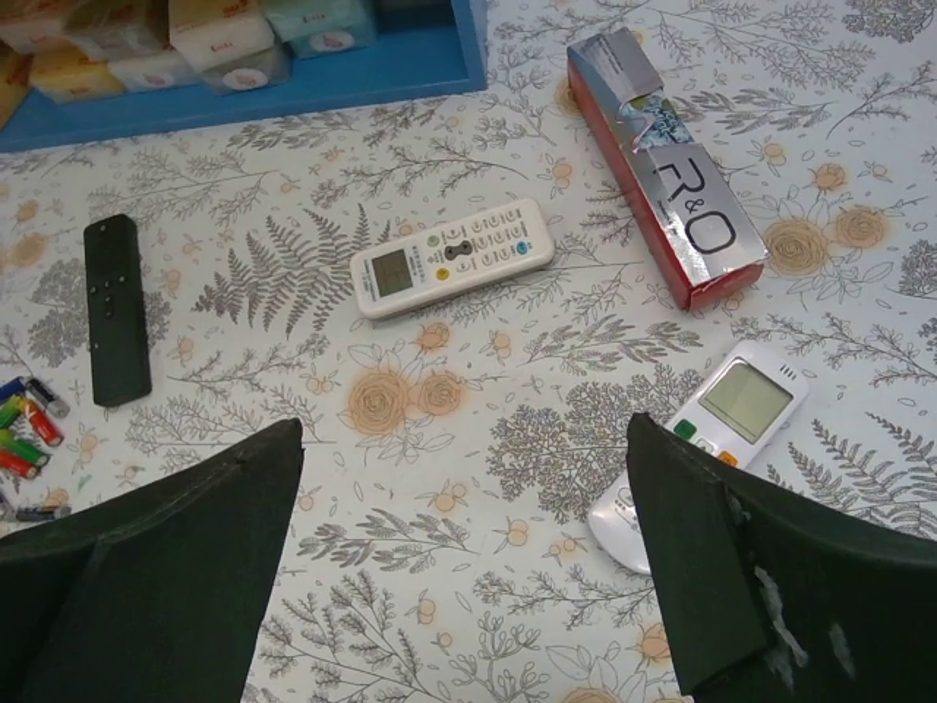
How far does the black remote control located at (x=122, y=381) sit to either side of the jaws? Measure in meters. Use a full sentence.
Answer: Laterally, the black remote control located at (x=122, y=381) lies away from the gripper tips by 0.241m to the left.
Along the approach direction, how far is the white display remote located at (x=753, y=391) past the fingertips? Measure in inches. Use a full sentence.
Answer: Projected onto the approach axis, the distance from the fingertips to the white display remote located at (x=753, y=391) comes to 4.3in.
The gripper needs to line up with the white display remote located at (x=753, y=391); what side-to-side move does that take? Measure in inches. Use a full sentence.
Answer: The side-to-side move that centers the gripper on the white display remote located at (x=753, y=391) is 6.2in to the right.
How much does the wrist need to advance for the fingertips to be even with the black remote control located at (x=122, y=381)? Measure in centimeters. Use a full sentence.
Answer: Along where the gripper points, the separation between its tips and the black remote control located at (x=122, y=381) is 16.0cm.
